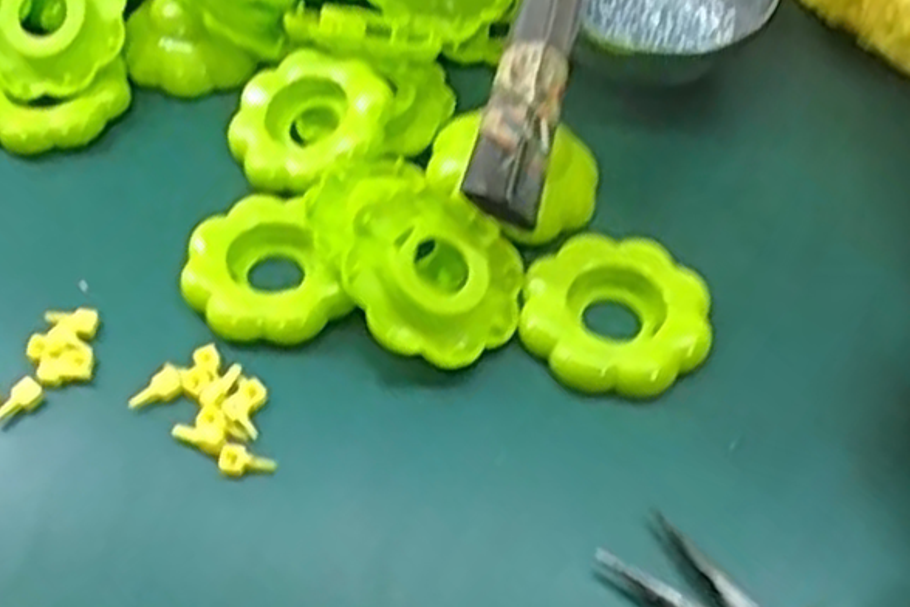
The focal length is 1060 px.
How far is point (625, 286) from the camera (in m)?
0.475
